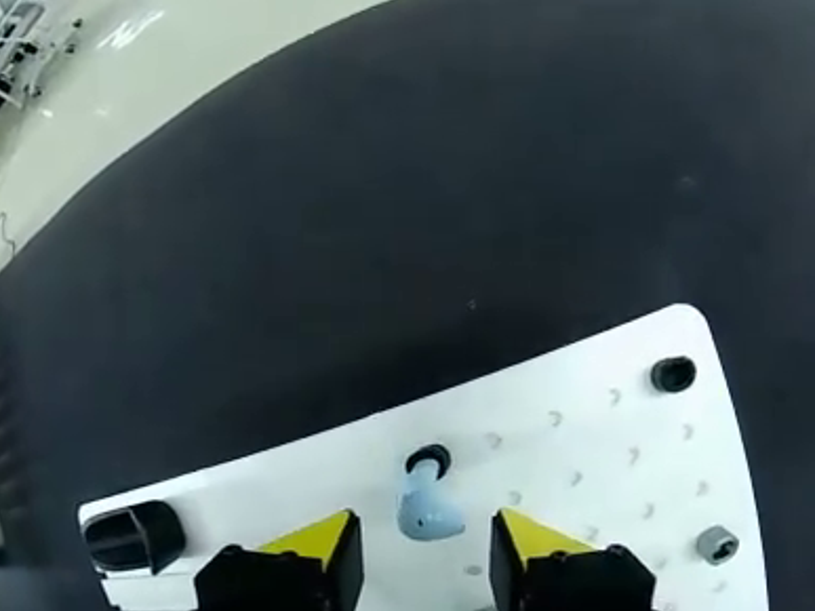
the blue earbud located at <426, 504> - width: 1.4 cm
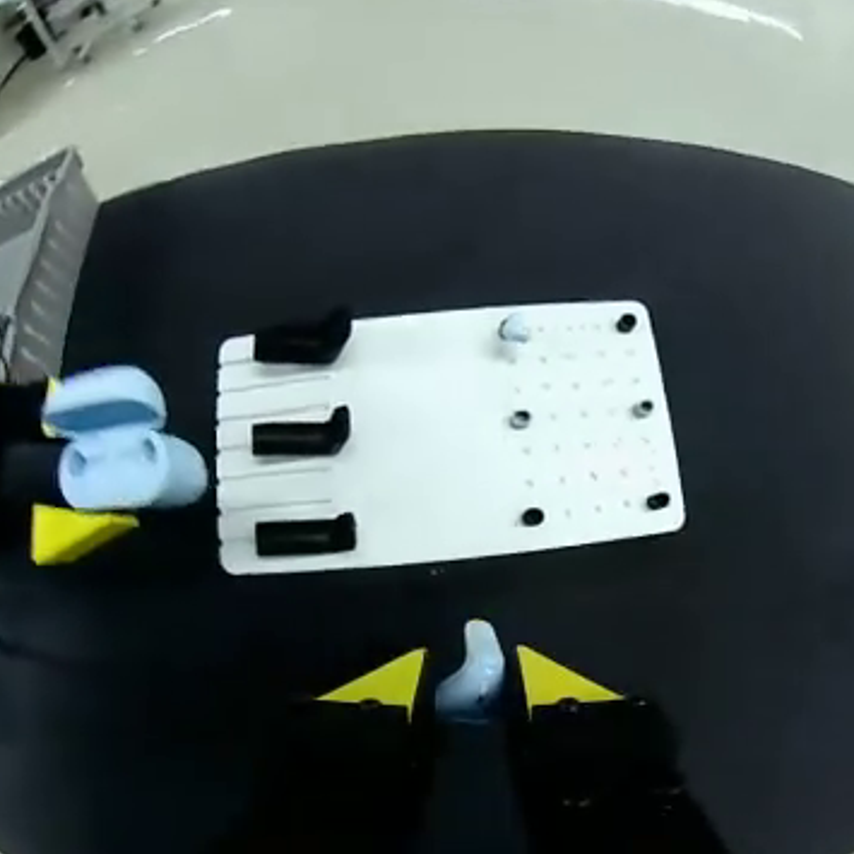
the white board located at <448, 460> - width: 15.9 cm
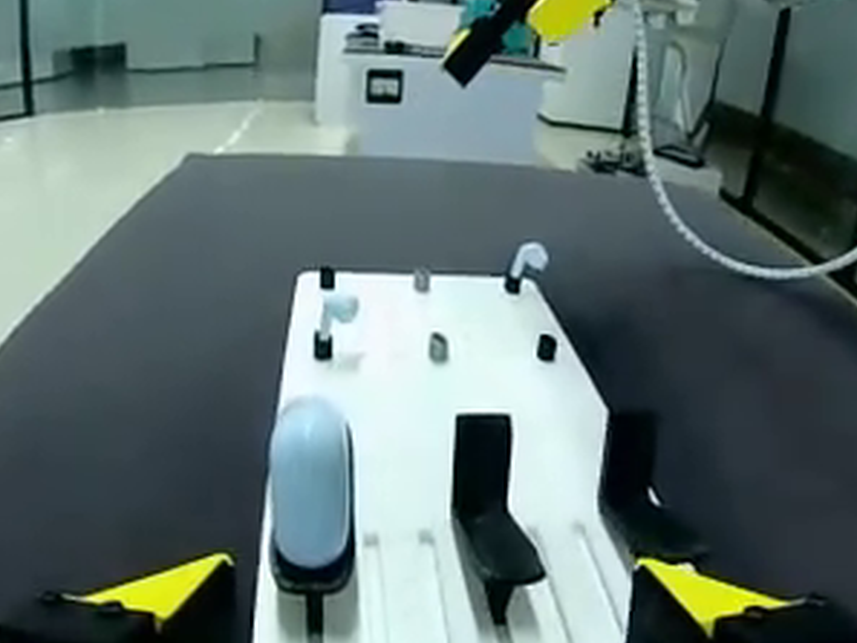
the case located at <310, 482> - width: 2.4 cm
